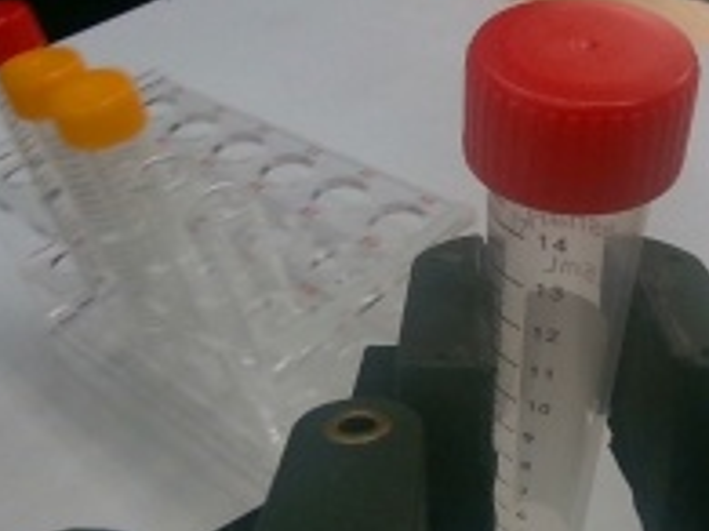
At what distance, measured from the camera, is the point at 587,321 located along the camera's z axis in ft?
0.240

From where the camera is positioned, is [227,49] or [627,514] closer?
[627,514]

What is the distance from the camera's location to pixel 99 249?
0.239m

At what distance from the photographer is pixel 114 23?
547 mm

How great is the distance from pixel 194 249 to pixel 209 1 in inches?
14.45

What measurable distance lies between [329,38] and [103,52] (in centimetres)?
13.6

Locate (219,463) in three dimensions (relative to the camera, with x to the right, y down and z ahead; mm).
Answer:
(-43, 65, 265)

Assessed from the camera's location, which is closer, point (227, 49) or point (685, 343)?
point (685, 343)

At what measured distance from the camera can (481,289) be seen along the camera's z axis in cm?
8.0

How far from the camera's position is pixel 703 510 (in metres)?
0.074

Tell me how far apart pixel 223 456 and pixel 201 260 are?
7.2cm

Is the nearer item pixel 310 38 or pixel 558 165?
pixel 558 165

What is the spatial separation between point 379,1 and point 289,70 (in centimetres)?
9.9

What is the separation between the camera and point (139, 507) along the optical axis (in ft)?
0.845

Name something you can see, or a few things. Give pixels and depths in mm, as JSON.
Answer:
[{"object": "red cap", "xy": [579, 103], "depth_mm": 56}]

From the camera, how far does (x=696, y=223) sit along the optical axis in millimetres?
316

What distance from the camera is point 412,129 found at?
0.405 meters

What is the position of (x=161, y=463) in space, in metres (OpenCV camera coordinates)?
(-0.062, 0.065, 0.269)
